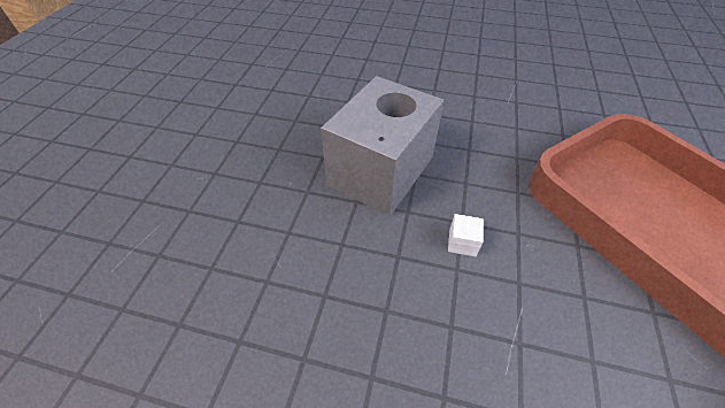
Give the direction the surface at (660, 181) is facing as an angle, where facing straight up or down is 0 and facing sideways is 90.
0 degrees
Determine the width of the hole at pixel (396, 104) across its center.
3.3 cm
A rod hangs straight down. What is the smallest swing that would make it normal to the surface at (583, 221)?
90 degrees
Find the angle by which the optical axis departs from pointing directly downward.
39 degrees
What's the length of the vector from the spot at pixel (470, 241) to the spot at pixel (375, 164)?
9.1 cm
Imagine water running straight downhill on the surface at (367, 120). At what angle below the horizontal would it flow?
0 degrees
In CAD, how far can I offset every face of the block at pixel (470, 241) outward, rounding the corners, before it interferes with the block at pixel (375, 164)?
4.8 cm
